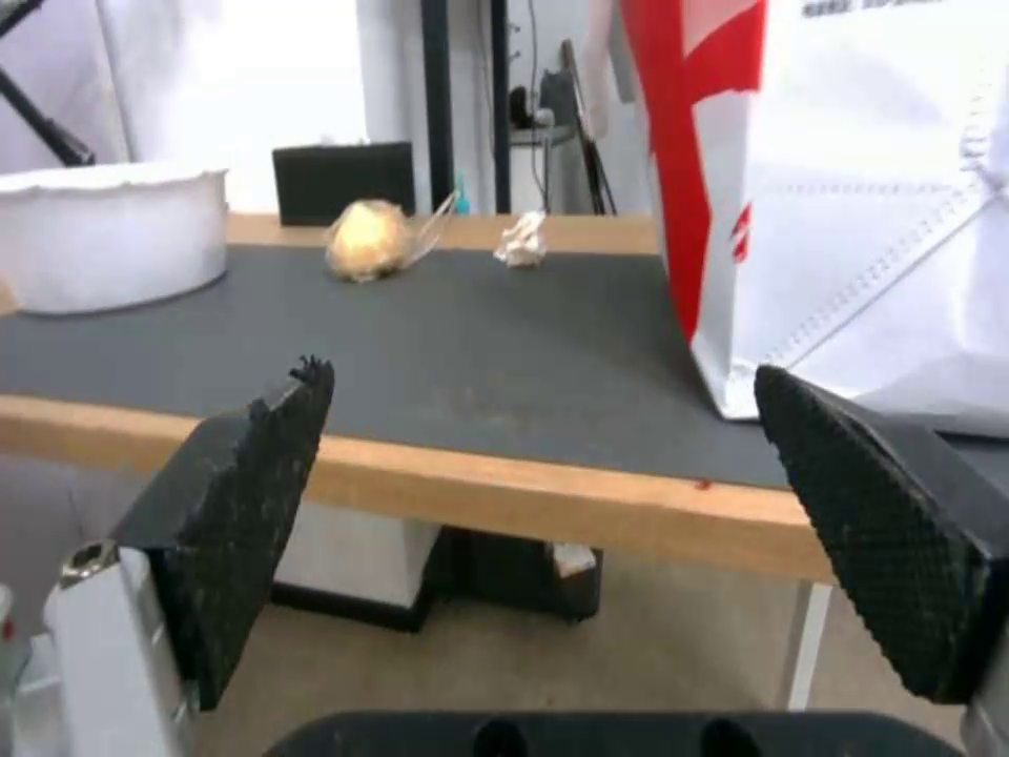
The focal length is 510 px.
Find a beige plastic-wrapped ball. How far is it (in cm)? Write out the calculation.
Pixel: (369, 243)
Opposite edges: (327, 240), (412, 240)
Span in the image = 412 - 327 = 85 px
Real span ≈ 9.0 cm
Distance from the camera = focal length × real span / span in the image = 510 × 9.0 / 85 = 54.0 cm
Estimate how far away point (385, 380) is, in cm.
35.1
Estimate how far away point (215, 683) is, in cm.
7.7
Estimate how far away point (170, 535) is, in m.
0.072
